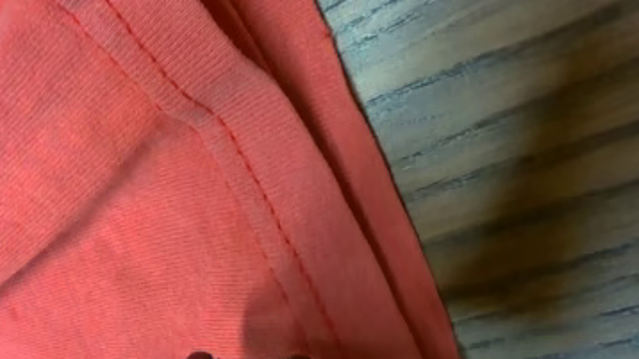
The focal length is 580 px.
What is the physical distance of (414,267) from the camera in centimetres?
10.4

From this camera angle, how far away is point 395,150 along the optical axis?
0.101 m

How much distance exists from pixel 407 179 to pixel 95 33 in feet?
0.195

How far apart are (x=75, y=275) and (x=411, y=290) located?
68 millimetres

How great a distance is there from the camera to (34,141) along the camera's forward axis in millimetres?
103

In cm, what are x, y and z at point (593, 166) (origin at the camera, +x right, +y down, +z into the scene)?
(4.2, -0.2, 9.5)

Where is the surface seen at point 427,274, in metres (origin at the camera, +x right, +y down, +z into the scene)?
(0.018, 0.016, 0.104)

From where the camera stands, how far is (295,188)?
0.332 feet

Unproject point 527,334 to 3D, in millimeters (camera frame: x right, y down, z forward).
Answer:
(35, 26, 104)

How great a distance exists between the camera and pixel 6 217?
0.110 meters

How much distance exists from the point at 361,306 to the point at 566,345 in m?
0.034

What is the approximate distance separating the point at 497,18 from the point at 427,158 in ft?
0.080

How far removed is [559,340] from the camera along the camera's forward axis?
0.338 ft

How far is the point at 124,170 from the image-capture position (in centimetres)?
10.6

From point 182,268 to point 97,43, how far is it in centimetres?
4.5

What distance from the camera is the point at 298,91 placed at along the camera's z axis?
10.1cm

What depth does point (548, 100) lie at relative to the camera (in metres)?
0.094

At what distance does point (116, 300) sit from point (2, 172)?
0.034 m
